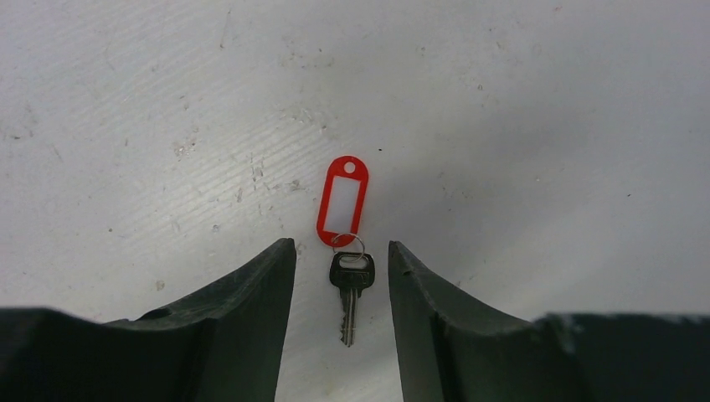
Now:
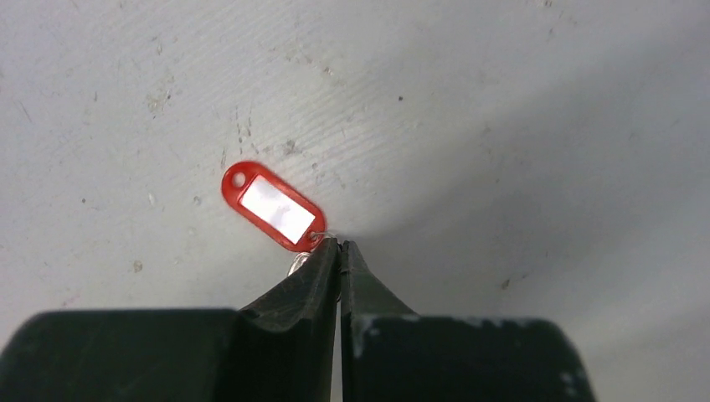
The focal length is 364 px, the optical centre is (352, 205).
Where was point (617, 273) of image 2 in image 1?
[532, 273]
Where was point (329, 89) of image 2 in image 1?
[326, 141]
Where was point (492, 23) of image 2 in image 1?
[444, 98]
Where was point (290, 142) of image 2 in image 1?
[295, 181]
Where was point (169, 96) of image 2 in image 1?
[193, 143]
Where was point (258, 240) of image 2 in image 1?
hidden
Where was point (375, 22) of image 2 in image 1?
[361, 93]
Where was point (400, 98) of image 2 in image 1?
[380, 149]
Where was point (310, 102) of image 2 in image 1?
[311, 151]
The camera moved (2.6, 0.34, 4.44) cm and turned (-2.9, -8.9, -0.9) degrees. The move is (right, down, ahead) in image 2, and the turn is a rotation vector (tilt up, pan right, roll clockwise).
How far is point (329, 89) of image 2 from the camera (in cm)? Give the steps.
Same point in image 1: (326, 141)
Lens distortion: small
Corrected for the turn = (326, 141) rotated by (2.9, 8.9, 0.9) degrees = (384, 122)
Parallax in x = 384 - 329 = 55 px
Pixels from centre = 384 - 352 = 32 px
Depth = (focal length * move right - pixels from centre * move ahead) / parallax = (364 * 2.6 - 32 * 4.44) / 55 = (946.4 - 142.08) / 55 = 804.32 / 55 = 14.6 cm
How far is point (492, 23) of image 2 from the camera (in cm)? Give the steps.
Same point in image 1: (444, 98)
Lens distortion: small
Corrected for the turn = (444, 98) rotated by (2.9, 8.9, 0.9) degrees = (511, 73)
Parallax in y = 73 - 23 = 50 px
Pixels from centre = 73 - 205 = -132 px
Depth = (focal length * move down - pixels from centre * move ahead) / parallax = (364 * 0.34 - (-132) * 4.44) / 50 = (123.76 - (-586.08)) / 50 = 709.84 / 50 = 14.2 cm
